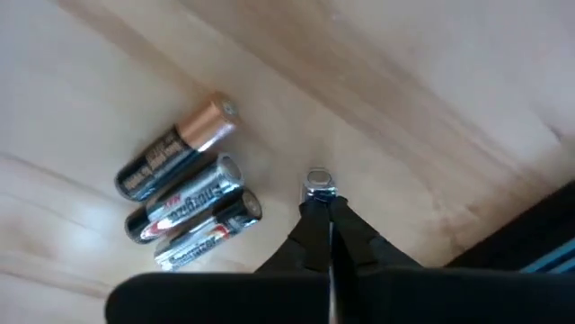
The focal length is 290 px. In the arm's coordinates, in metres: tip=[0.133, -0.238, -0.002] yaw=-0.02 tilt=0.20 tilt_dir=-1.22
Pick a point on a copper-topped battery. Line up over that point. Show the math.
Copper-topped battery: at (210, 122)
Spot straight below the gripper: (315, 198)
Error right in the image ≈ -0.034 m
Error up in the image ≈ 0.038 m
Image right, in the arm's axes = (cos(yaw), sin(yaw)) = (cos(-0.02), sin(-0.02)) = (1.000, -0.020)
Image up, in the arm's axes = (-sin(yaw), cos(yaw)) = (0.020, 1.000)
Move = error right × image right + error up × image up = -0.034 × (1.000, -0.020) + 0.038 × (0.020, 1.000) = (-0.033, 0.039) m
Goal = tip + move = (0.133, -0.238) + (-0.033, 0.039) = (0.100, -0.199) m
Length of the move = √((-0.033)² + 0.039²) = 0.051 m
Already lined up (within 0.02 m)? 0.051 ≥ 0.02, so no
